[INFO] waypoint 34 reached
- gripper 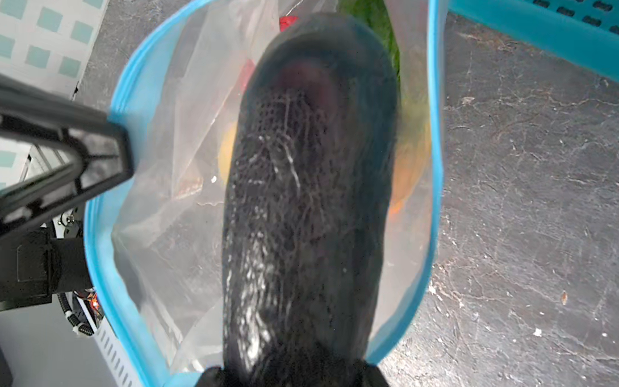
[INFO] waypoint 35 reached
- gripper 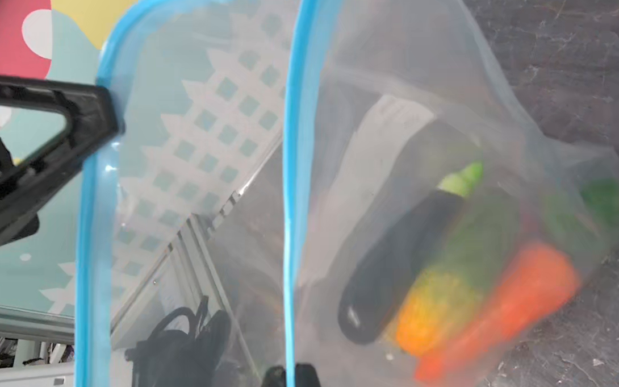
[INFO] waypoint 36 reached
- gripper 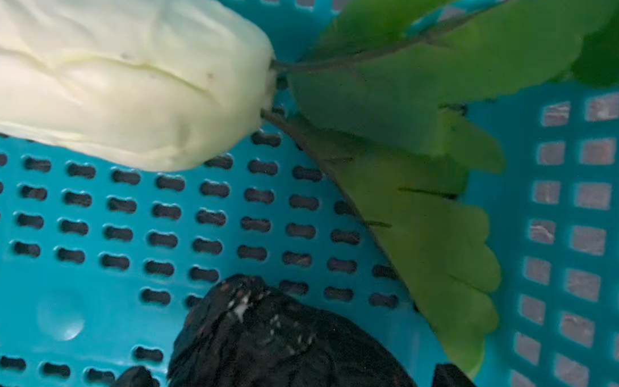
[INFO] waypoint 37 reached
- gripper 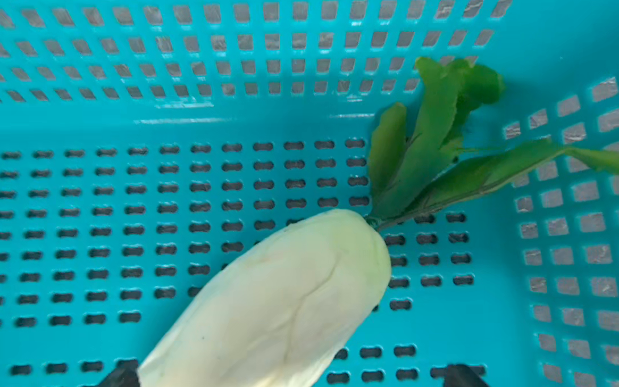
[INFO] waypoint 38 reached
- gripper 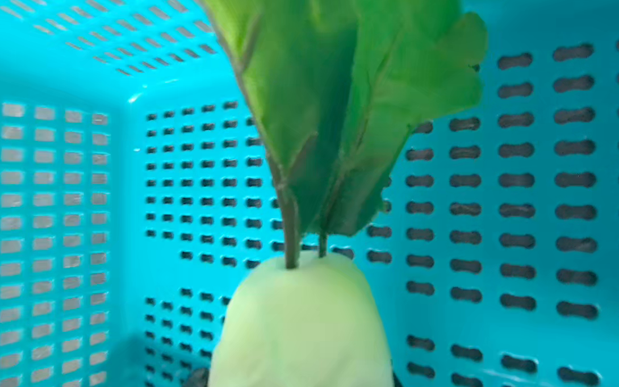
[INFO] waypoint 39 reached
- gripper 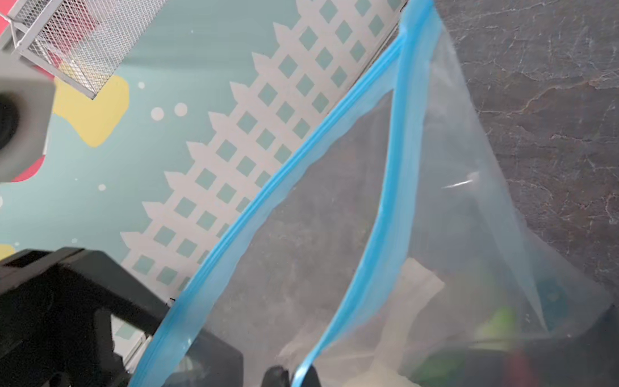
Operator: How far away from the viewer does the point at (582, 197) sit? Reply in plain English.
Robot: Its depth is about 0.362 metres.
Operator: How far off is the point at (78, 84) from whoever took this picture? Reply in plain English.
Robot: Roughly 0.407 metres from the viewpoint.
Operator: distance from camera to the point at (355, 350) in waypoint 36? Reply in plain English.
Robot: Maybe 0.086 metres.
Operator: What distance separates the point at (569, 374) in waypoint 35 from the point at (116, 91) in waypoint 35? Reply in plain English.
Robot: Estimated: 0.356 metres.
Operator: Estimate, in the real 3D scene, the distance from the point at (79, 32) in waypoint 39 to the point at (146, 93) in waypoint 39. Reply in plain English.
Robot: Straight line: 0.188 metres.
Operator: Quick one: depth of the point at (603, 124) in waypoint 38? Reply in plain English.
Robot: The depth is 0.115 metres.
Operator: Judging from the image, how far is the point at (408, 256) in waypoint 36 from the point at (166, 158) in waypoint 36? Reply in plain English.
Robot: Straight line: 0.074 metres.
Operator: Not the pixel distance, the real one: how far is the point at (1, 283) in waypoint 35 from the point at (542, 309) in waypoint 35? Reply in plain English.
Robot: Estimated: 0.742 metres.
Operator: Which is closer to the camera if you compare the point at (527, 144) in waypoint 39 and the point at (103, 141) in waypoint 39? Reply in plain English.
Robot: The point at (527, 144) in waypoint 39 is nearer the lens.
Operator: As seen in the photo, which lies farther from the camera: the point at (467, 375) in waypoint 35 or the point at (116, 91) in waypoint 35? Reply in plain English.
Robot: Probably the point at (467, 375) in waypoint 35.
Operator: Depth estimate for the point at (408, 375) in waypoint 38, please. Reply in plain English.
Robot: 0.145 metres or so.
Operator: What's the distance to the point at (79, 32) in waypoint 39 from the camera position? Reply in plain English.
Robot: The depth is 0.390 metres.
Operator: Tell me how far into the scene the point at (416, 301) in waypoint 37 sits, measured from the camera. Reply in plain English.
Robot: Looks like 0.179 metres.
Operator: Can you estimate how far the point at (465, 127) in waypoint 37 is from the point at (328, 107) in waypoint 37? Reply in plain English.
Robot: approx 0.067 metres
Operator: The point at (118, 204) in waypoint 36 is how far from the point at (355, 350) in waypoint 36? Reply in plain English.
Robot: Approximately 0.092 metres.
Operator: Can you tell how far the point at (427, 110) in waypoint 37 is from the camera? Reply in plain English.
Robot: Looks like 0.166 metres.
